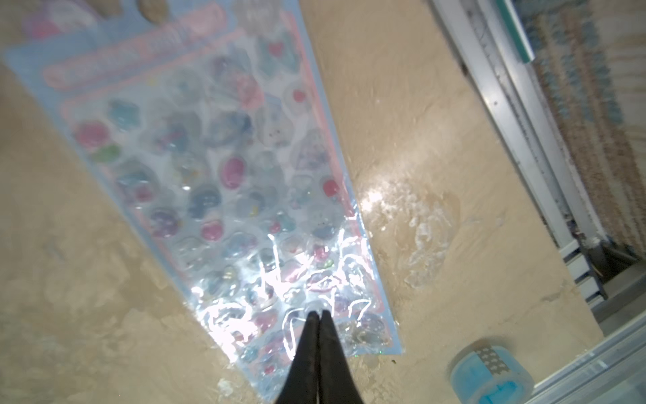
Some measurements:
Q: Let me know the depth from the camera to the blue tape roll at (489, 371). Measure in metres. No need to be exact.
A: about 0.16 metres
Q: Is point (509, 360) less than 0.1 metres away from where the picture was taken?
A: nope
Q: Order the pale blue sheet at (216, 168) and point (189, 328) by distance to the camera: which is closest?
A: the pale blue sheet at (216, 168)
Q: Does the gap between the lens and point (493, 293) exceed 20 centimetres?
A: nope
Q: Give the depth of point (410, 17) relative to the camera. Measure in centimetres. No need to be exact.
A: about 9 centimetres
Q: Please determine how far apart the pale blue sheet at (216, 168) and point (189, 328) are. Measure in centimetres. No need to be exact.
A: about 9 centimetres
